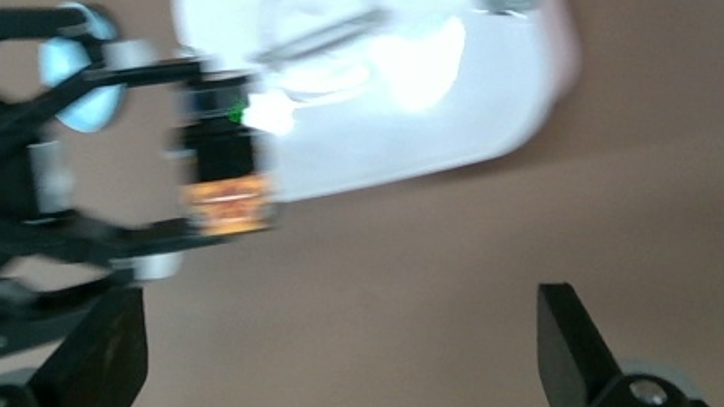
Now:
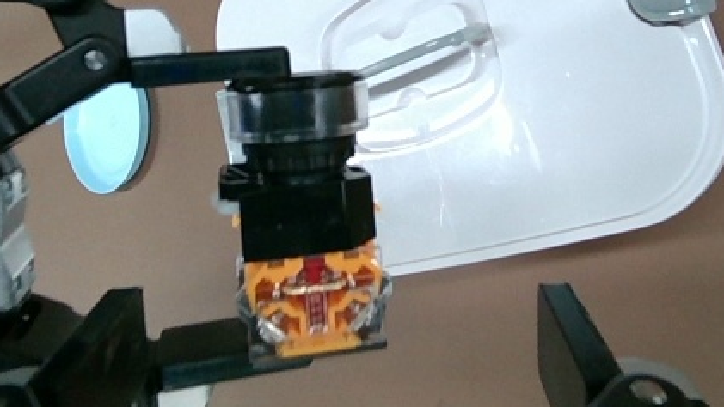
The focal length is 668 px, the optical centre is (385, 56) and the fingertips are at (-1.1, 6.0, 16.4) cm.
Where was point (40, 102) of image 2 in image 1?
[62, 100]
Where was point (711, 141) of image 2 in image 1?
[536, 98]
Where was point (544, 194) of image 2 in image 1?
[422, 135]
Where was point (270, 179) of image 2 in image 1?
[195, 139]
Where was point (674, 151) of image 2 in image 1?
[509, 104]
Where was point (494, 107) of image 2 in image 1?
[387, 71]
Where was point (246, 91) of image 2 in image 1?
[177, 91]
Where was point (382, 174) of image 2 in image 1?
[308, 119]
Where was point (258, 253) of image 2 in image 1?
[190, 180]
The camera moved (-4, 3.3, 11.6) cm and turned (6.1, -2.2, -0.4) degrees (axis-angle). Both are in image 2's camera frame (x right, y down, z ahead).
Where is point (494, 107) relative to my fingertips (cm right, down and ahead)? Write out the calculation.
In image 1: (387, 71)
Lens distortion: small
Corrected for the turn = (387, 71) rotated by (-6.1, 2.2, 0.4) degrees = (412, 143)
Disparity in x = 412 - 494 = -82 px
Pixels from centre = 412 - 385 = 27 px
Depth = (focal length × move right - pixels from centre × move ahead) / disparity = (668 × (-4) - 27 × 11.6) / (-82) = (-2672 - 313.2) / (-82) = -2985.2 / (-82) = 36.4 cm
Right of the camera = (x - centre x) × depth / focal length = (494 - 385) × 36.4 / 668 = 5.9 cm
Down from the camera = (y - centre y) × depth / focal length = (107 - 56) × 36.4 / 668 = 2.8 cm
From the fingertips = (right, down, depth) - fingertips = (5.9, 2.8, 36.4) - (-1.1, 6.0, 16.4) = (7.0, -3.2, 20.0) cm
Between the fingers? no
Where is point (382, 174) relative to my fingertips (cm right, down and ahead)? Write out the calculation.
In image 1: (308, 119)
Lens distortion: small
Corrected for the turn = (308, 119) rotated by (-6.1, 2.2, 0.4) degrees = (332, 191)
Disparity in x = 332 - 382 = -50 px
Pixels from centre = 332 - 385 = -53 px
Depth = (focal length × move right - pixels from centre × move ahead) / disparity = (668 × (-4) - (-53) × 11.6) / (-50) = (-2672 - (-614.8)) / (-50) = -2057.2 / (-50) = 41.1 cm
Right of the camera = (x - centre x) × depth / focal length = (382 - 385) × 41.1 / 668 = -0.2 cm
Down from the camera = (y - centre y) × depth / focal length = (174 - 56) × 41.1 / 668 = 7.3 cm
From the fingertips = (right, down, depth) - fingertips = (-0.2, 7.3, 41.1) - (-1.1, 6.0, 16.4) = (0.9, 1.3, 24.7) cm
Between the fingers? no
